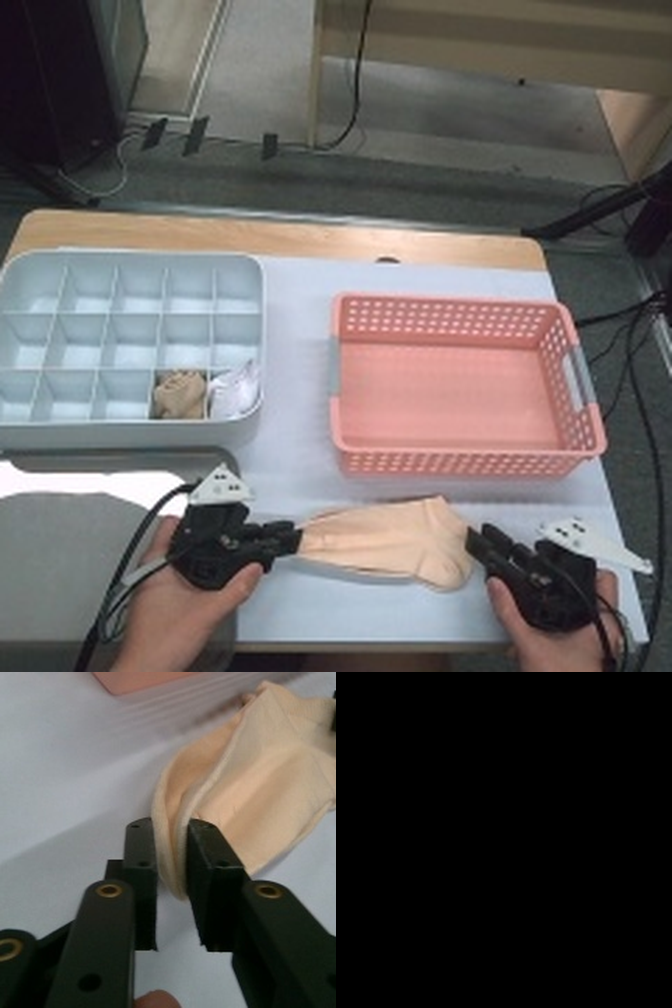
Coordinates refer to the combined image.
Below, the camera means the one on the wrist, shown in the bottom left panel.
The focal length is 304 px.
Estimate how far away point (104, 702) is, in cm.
15.4
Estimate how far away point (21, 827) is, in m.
0.108
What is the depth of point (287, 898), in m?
0.068
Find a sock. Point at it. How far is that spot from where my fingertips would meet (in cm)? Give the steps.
Where the fingertips would meet: at (165, 857), depth ≈ 11.2 cm
Sock: at (254, 798), depth ≈ 16.2 cm
Forward = object depth - fingertip depth = 16.2 - 11.2 = 5.0 cm
Right of the fingertips ≈ 5.2 cm
Down from the fingertips ≈ -2.8 cm
Total distance = √(forward² + right² + down²) = √(5.0² + 5.2² + (-2.8)²) = 7.7 cm
